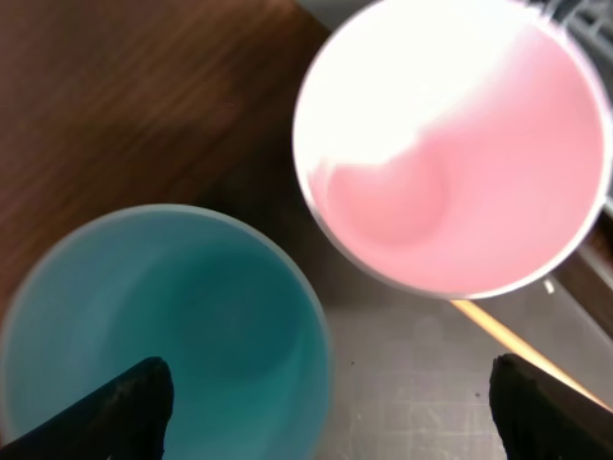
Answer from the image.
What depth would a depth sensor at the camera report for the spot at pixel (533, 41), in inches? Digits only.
3.8
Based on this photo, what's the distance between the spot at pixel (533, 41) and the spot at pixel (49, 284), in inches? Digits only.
5.3
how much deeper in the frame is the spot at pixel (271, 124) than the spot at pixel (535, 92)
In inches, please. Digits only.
3.4
